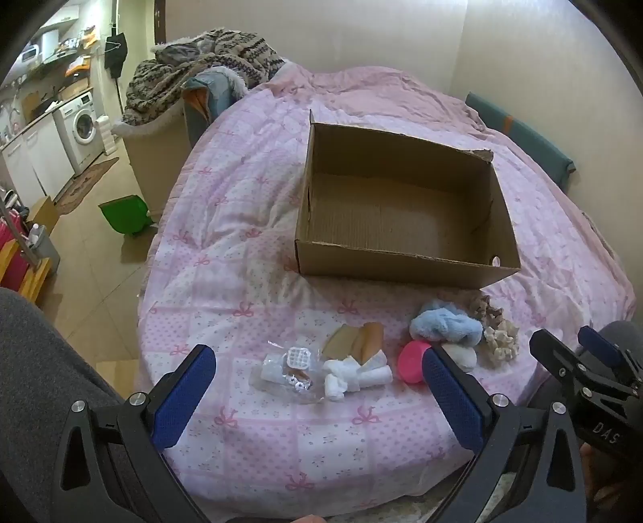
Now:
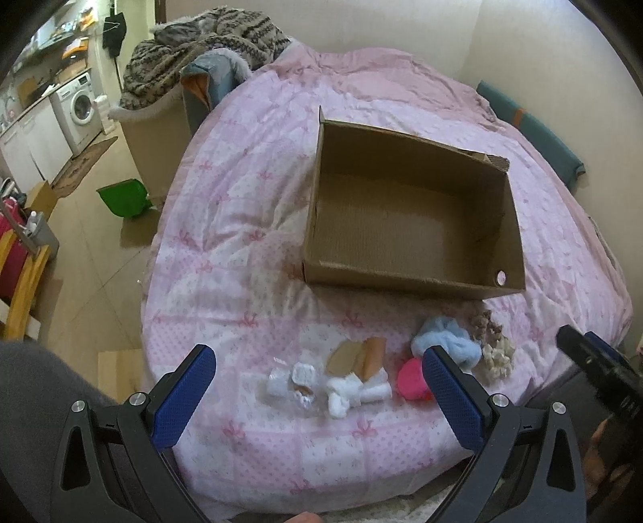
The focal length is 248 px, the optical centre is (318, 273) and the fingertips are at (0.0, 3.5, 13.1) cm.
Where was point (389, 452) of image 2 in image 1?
[394, 441]
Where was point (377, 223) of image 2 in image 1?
[371, 216]
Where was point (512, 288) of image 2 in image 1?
[507, 267]
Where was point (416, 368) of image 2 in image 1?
[416, 351]
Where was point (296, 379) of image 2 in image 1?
[291, 363]
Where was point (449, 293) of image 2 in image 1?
[446, 282]
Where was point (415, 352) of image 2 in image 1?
[414, 333]
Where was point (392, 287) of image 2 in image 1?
[388, 276]
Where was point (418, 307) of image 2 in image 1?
[415, 293]
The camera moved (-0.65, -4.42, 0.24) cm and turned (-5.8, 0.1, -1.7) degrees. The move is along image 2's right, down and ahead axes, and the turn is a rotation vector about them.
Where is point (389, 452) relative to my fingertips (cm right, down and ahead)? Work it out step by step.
Match in image 1: (394, 441)
Lens distortion: too large to triangulate
Estimated depth ≈ 19.4 cm
Right of the camera ≈ 7.1 cm
Down from the camera ≈ 18.0 cm
Offset = (right, down, depth) - fingertips = (7.1, 18.0, 19.4) - (0.0, 3.5, 13.1) = (7.1, 14.5, 6.3) cm
Would closing now pinch that exact spot? no
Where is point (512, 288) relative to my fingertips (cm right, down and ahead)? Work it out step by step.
Match in image 1: (507, 267)
Lens distortion: too large to triangulate
Estimated depth ≈ 23.6 cm
Right of the camera ≈ 23.8 cm
Down from the camera ≈ 1.8 cm
Offset = (right, down, depth) - fingertips = (23.8, 1.8, 23.6) - (0.0, 3.5, 13.1) = (23.8, -1.7, 10.5) cm
Would closing now pinch that exact spot? no
